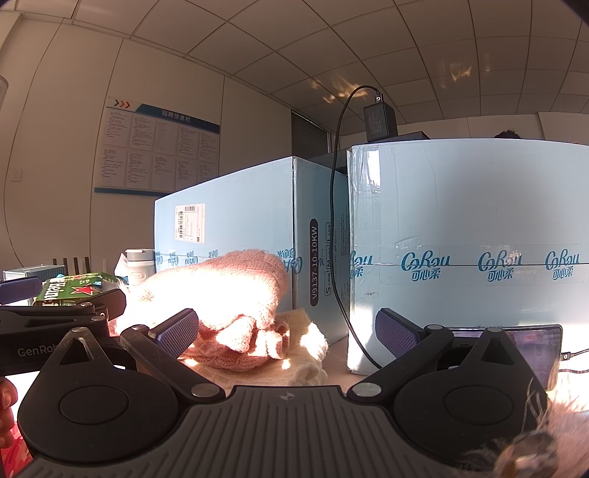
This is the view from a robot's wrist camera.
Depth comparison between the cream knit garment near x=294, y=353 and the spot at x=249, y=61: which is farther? The spot at x=249, y=61.
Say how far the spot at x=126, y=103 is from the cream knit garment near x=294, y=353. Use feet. Around 7.6 ft.
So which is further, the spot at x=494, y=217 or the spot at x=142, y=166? The spot at x=142, y=166.
